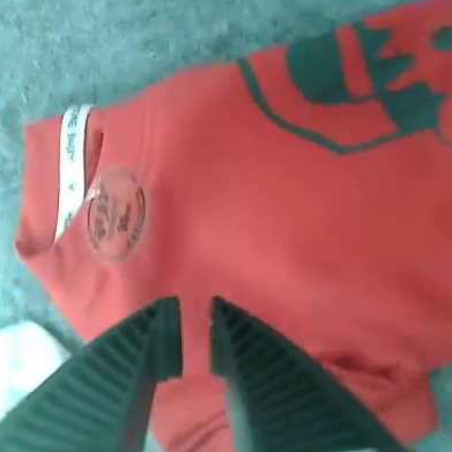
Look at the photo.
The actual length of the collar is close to 5 cm.
